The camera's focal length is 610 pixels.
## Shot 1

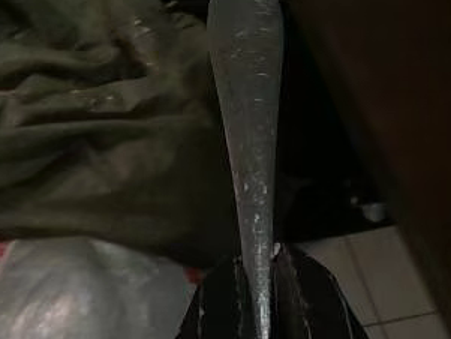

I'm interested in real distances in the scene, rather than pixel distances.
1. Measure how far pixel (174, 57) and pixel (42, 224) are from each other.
0.270 m
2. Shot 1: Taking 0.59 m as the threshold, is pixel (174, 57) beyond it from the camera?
yes
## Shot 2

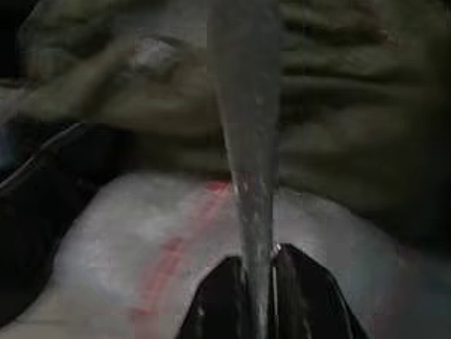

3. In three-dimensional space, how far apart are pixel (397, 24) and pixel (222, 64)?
0.748 m
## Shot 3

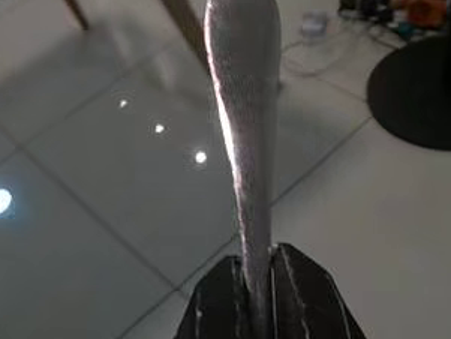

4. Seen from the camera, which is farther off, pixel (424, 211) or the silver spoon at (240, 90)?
pixel (424, 211)
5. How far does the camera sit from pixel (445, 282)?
0.866 m
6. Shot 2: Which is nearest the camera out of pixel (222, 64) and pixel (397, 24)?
pixel (222, 64)
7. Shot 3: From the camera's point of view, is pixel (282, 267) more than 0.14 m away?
no
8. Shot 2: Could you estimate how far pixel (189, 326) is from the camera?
0.082 m
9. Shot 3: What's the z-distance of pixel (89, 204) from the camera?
1.081 m
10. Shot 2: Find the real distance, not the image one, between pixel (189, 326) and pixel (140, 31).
0.817 m
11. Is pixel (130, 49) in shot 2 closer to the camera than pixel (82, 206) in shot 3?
yes
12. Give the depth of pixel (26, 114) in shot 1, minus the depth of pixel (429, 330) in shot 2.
-0.110 m
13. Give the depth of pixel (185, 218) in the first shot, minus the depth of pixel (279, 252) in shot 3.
0.708 m
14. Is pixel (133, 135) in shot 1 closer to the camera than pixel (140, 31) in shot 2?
yes
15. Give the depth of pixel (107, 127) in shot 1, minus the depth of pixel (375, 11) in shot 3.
-0.557 m
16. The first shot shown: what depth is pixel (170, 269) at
0.764 m
